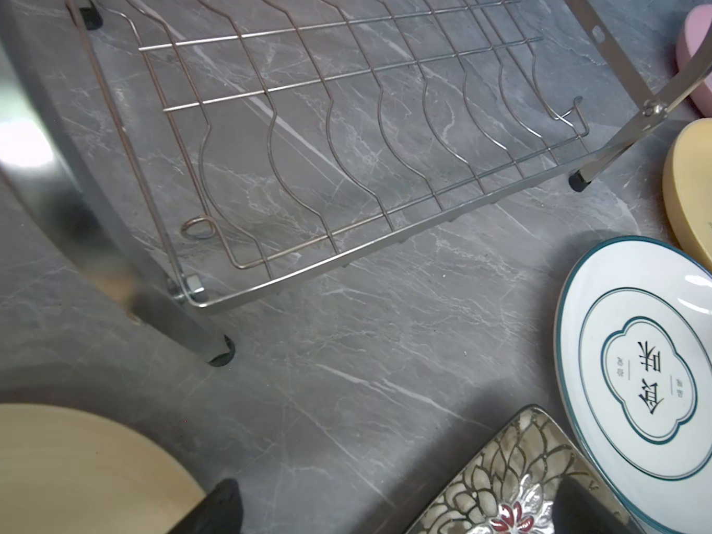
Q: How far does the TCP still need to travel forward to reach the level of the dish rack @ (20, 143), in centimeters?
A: 1.4
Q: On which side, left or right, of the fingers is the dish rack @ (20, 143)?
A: left
